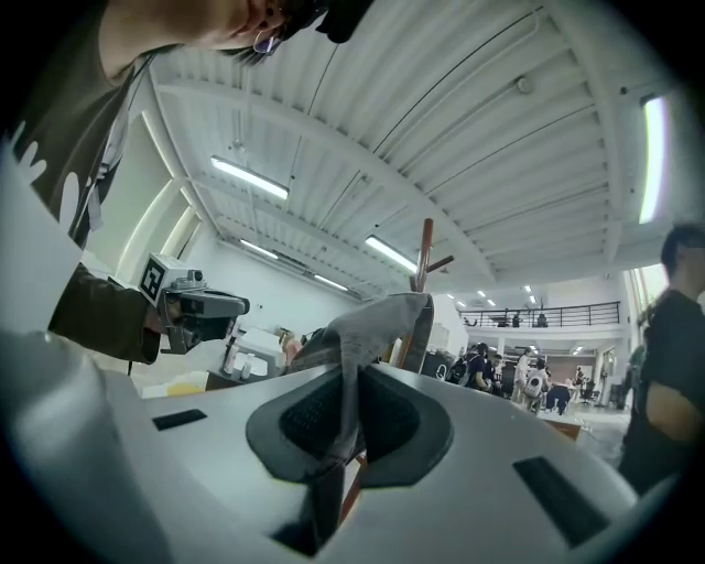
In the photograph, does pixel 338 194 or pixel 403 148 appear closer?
pixel 403 148

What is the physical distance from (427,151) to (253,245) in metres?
4.733

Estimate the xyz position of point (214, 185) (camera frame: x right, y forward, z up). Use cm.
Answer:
(-261.1, 232.0, 177.6)

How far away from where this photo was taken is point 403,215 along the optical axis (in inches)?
83.33

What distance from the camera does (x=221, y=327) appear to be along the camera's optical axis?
23.9 centimetres

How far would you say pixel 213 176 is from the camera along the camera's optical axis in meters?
2.271

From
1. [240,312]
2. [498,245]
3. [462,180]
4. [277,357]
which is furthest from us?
[277,357]

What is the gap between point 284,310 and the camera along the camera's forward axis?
517.5cm

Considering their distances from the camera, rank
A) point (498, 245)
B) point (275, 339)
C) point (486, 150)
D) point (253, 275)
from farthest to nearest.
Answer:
point (253, 275) > point (275, 339) > point (498, 245) > point (486, 150)

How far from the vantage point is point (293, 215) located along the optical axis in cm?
292.2

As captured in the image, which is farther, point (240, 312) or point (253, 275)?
point (253, 275)

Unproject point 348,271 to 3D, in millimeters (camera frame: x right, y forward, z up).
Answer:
(-158, 4911, 266)

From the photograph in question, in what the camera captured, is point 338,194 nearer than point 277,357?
Yes

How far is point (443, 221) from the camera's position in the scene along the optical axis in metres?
1.809

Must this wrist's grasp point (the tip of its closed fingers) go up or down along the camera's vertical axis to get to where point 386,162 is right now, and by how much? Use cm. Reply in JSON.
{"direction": "up", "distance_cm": 124.6}

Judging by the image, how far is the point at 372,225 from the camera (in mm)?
2530

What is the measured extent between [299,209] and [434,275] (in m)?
3.020

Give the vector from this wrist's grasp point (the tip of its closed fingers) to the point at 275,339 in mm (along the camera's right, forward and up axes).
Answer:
(-1713, 3262, -1257)

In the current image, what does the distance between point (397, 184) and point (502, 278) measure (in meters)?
2.499

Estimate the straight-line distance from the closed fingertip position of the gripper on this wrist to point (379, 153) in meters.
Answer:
1.843

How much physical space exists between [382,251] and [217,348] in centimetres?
401.1

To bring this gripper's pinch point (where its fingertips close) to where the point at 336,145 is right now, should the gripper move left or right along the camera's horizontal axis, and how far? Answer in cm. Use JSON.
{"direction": "left", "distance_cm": 14.8}

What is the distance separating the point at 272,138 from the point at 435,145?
1.720 m

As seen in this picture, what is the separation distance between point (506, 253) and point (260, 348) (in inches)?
165.18

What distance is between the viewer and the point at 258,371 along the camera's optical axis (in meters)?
1.109

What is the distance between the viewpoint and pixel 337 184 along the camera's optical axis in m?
1.943

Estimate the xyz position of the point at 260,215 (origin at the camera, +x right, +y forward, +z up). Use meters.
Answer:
(-2.042, 3.233, 1.426)
